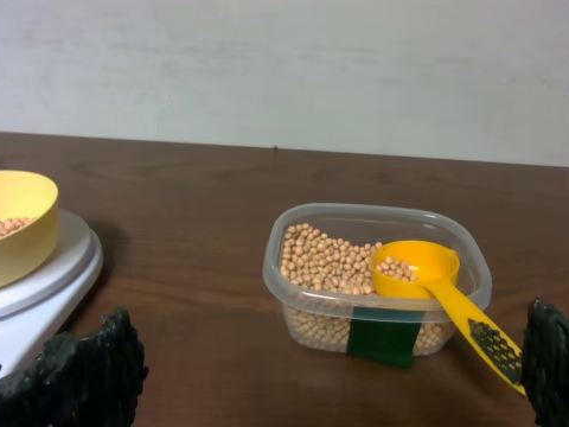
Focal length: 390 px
> Give me the side offset to the scale at (2,320), measured from the fingertips. In cm, please.
22.4 centimetres left
> tcp to the container at (321,312) along the approach axis, how far
In cm, please.
12.2 centimetres
> I need to center on the bowl at (0,195). Shift left or right?
left
> Is the yellow scoop at (435,262) sitting left or right of the fingertips?
right
> The yellow scoop at (435,262) — depth, in cm?
29.5 centimetres
